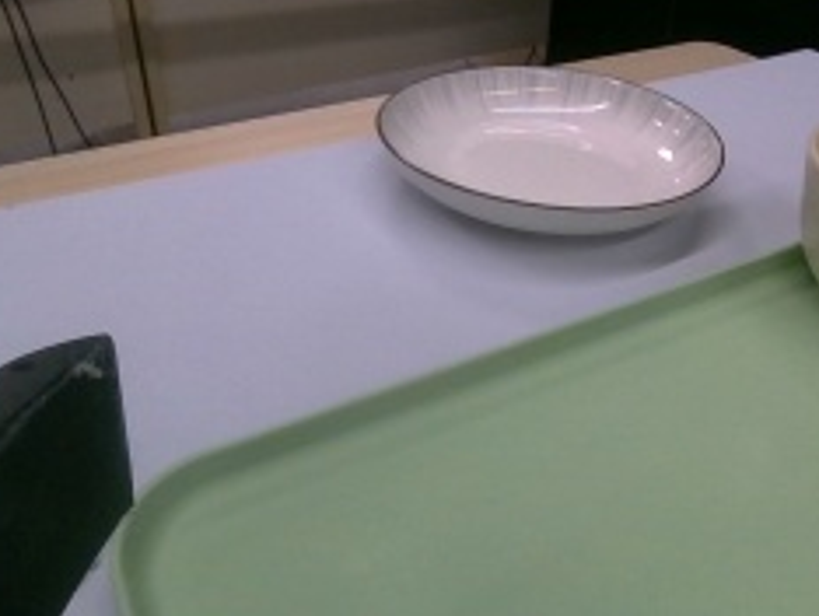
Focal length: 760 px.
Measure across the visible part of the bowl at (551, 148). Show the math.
True span ≈ 17.1 cm
Opposite edges: (393, 150), (722, 150)
Span in pixels = 722 − 393 = 329 px
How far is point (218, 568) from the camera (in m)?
0.22
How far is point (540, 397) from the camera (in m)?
0.28
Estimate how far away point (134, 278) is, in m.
0.34
